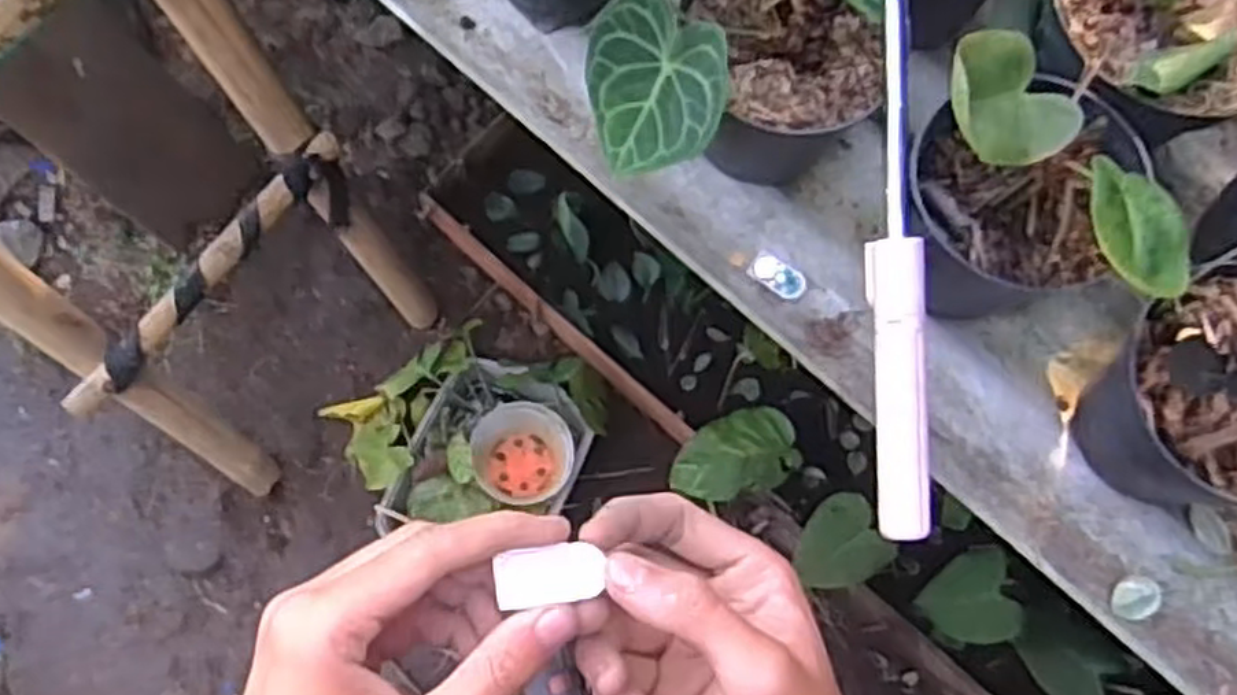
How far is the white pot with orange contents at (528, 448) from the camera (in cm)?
144.8
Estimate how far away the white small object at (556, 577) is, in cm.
32.0
